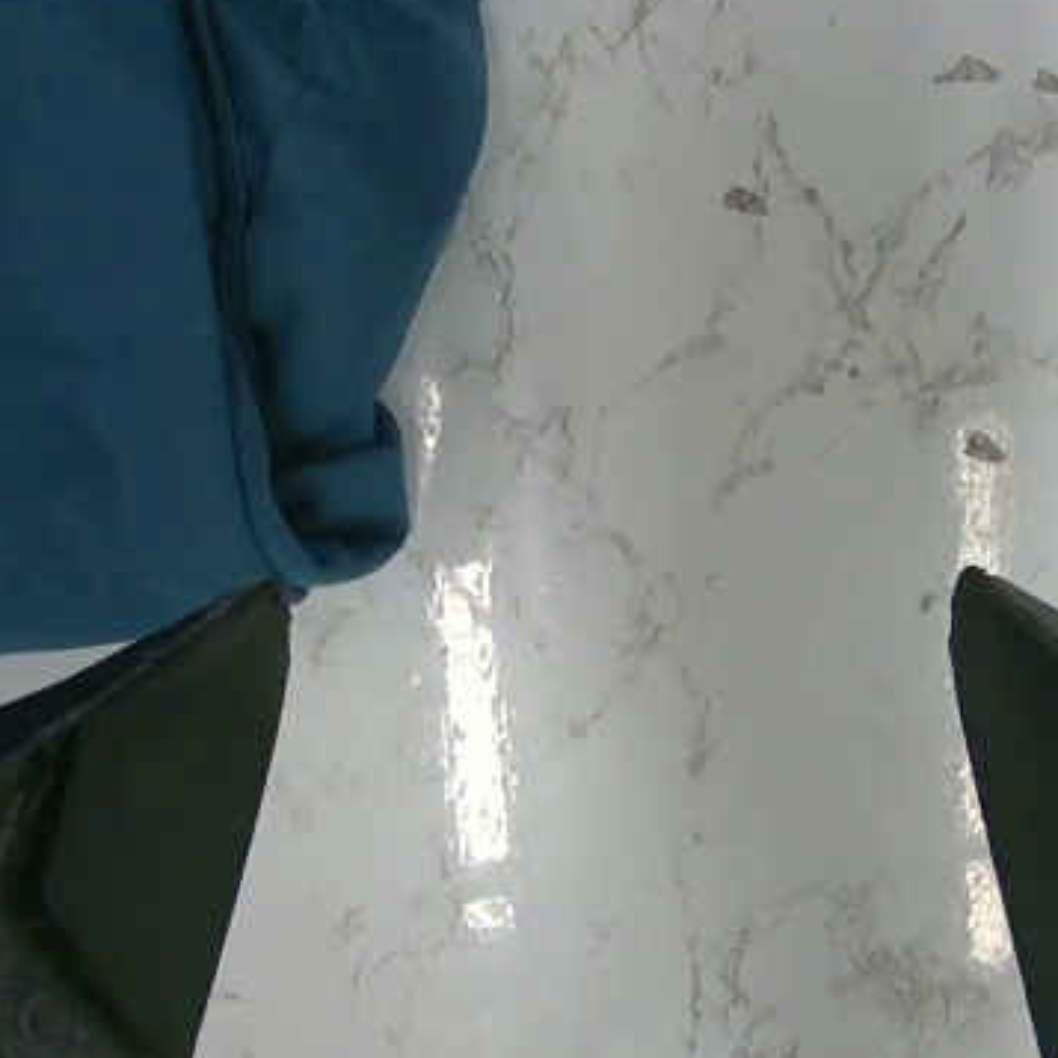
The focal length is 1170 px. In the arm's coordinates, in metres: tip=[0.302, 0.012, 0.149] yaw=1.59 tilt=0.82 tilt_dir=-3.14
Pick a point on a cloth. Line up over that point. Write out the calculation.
Cloth: at (72, 75)
Spot straight below the gripper: (613, 503)
Error right in the picture ≈ -0.107 m
Error up in the picture ≈ 0.092 m
Picture right, in the arm's axes = (cos(yaw), sin(yaw)) = (cos(1.59), sin(1.59)) = (-0.019, 1.000)
Picture up, in the arm's axes = (-sin(yaw), cos(yaw)) = (-1.000, -0.019)
Move = error right · picture right + error up · picture up = -0.107 · (-0.019, 1.000) + 0.092 · (-1.000, -0.019) = (-0.090, -0.109) m
Target = tip + move = (0.302, 0.012) + (-0.090, -0.109) = (0.212, -0.097) m
Distance to move = √((-0.090)² + (-0.109)²) = 0.141 m
Lined up to begin with (within 0.02 m)? 0.141 ≥ 0.02, so no
